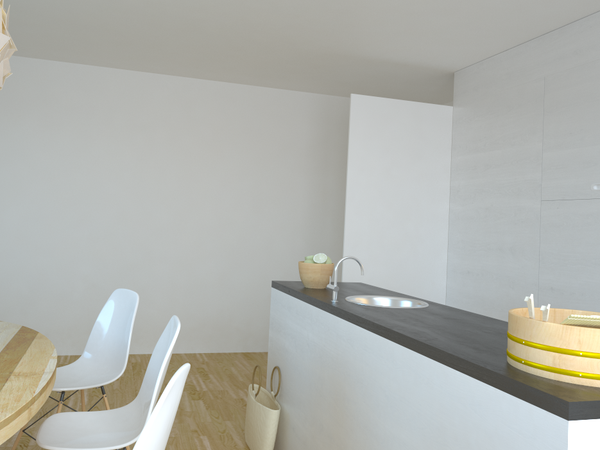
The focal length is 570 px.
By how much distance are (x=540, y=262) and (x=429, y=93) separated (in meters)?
2.46

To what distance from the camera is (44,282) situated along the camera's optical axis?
5.17m

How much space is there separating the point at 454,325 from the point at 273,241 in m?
3.76

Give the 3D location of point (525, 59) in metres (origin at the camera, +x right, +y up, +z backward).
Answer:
(1.62, 1.19, -4.07)

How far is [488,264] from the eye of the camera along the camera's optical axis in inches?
173

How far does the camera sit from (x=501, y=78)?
4311 millimetres

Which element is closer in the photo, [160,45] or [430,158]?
[160,45]

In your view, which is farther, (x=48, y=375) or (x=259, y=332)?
(x=259, y=332)

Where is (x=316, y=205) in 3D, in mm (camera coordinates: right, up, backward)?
(168, 211, -5978)

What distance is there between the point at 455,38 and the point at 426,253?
177cm

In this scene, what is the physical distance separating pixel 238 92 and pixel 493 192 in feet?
8.95

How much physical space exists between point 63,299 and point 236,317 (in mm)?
1634

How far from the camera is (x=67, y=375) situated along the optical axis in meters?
2.99

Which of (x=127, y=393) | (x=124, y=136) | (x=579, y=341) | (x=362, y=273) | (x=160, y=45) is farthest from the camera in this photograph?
(x=124, y=136)

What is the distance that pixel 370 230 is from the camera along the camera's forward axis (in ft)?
15.4

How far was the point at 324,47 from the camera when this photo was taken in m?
4.41

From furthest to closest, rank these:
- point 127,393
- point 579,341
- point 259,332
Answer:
point 259,332 → point 127,393 → point 579,341

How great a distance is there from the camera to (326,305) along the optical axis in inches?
103

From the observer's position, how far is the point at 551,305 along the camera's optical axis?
12.3 ft

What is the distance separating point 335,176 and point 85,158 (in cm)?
252

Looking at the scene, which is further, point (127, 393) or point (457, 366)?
point (127, 393)

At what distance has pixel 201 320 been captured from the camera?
562 cm

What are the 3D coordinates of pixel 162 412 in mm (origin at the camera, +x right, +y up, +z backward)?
(-340, -460, -1417)
